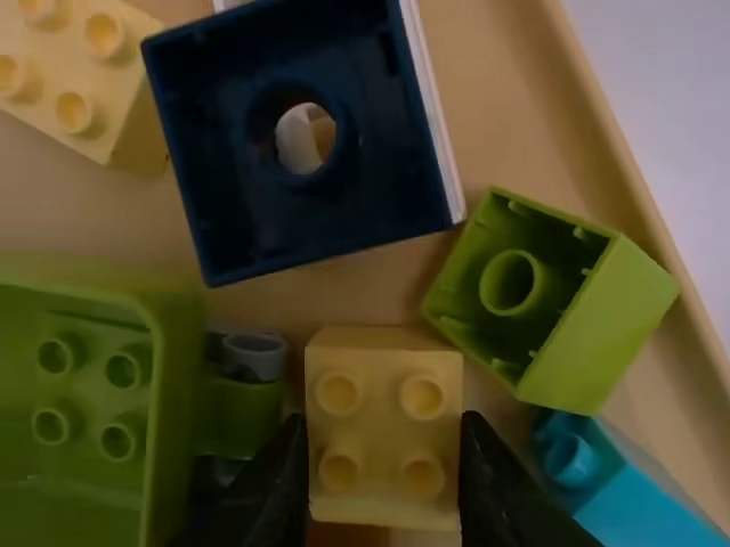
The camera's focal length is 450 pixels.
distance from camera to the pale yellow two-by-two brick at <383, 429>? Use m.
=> about 0.089 metres
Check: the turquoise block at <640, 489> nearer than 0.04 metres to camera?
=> no
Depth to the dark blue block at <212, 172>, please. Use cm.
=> about 6.6 centimetres
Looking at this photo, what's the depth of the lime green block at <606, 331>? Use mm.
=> about 81 millimetres
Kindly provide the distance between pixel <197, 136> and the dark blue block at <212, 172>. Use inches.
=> about 0.2 inches
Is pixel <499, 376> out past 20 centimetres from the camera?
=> no
